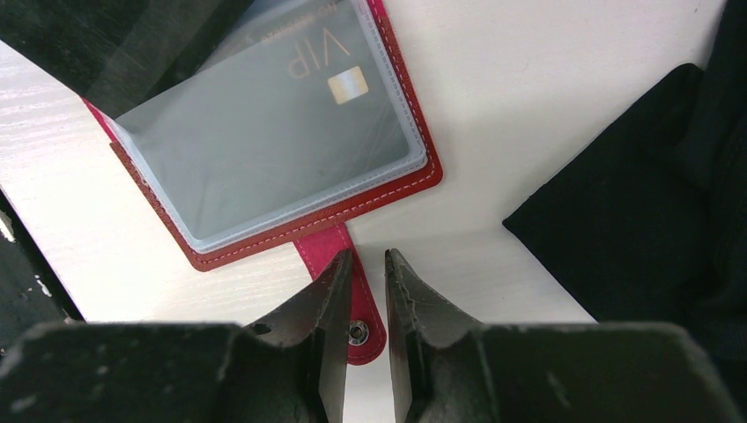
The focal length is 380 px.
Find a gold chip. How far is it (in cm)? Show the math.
Location: (349, 85)
Edge pixels: (332, 92), (364, 78)
Span in pixels = √((364 − 332)² + (92 − 78)²) = 35 px
Physical span ≈ 1.1 cm
Depth = focal length × physical span / span in pixels = 380 × 1.1 / 35 = 11.9 cm
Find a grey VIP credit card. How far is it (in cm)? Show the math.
Location: (281, 132)
Edge pixels: (136, 166), (390, 63)
Span in pixels = √((390 − 136)² + (166 − 63)²) = 274 px
Physical span ≈ 9.2 cm
Depth = focal length × physical span / span in pixels = 380 × 9.2 / 274 = 12.8 cm
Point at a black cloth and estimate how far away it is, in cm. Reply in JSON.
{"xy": [631, 226], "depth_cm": 13.9}
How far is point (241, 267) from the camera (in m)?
0.154
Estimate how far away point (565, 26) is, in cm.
12.1
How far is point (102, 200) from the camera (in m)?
0.143
